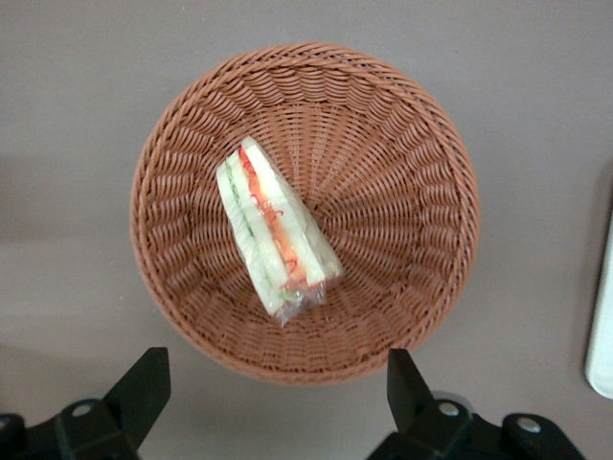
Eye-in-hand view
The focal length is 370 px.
[request] Operator question: is the sandwich to the gripper's left in this view? Write 1 for yes and 0 for no.
[reply] 1
[request] Operator question: is the basket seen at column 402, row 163 to the gripper's left in this view? Write 1 for yes and 0 for no.
[reply] 0
[request] How far to go forward till I'm level with the basket?
[reply] The along-axis distance from the fingertips to the basket works out to 7.6 in.
[request] If the end effector travels 2 in straight along where it's pointed, does it stop short of the sandwich? Write 1 for yes and 0 for no.
[reply] 1
